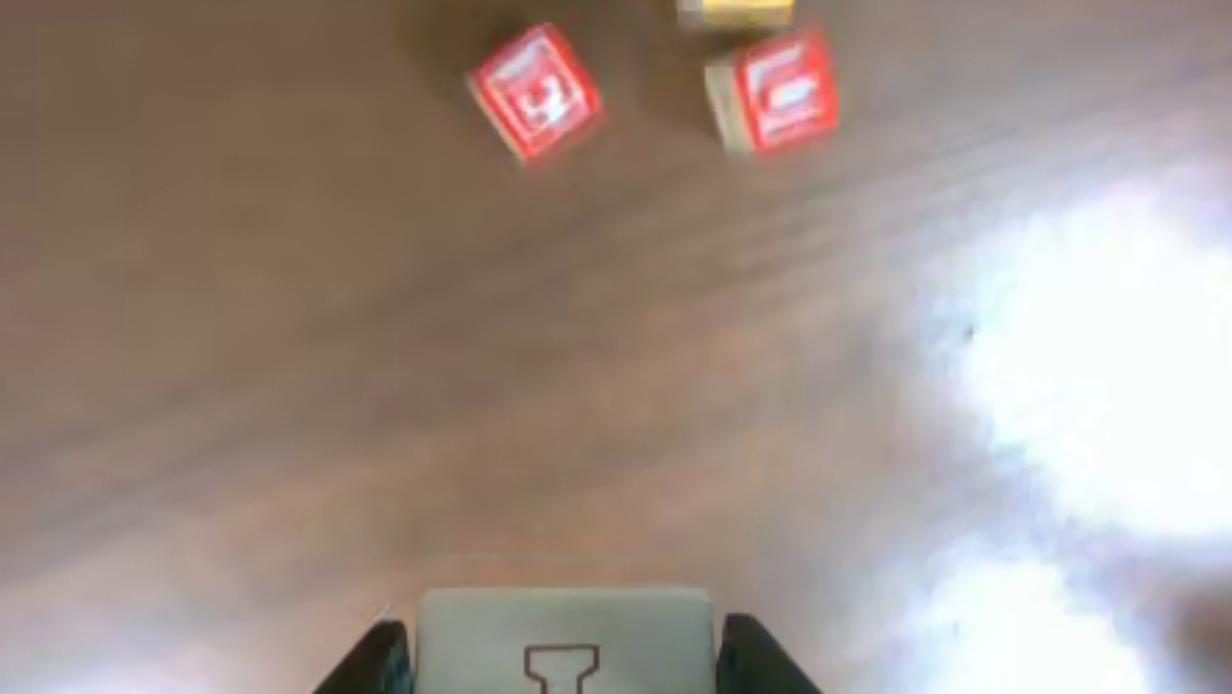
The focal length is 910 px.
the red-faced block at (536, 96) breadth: 3.1 centimetres
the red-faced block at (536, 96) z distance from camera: 27.5 centimetres
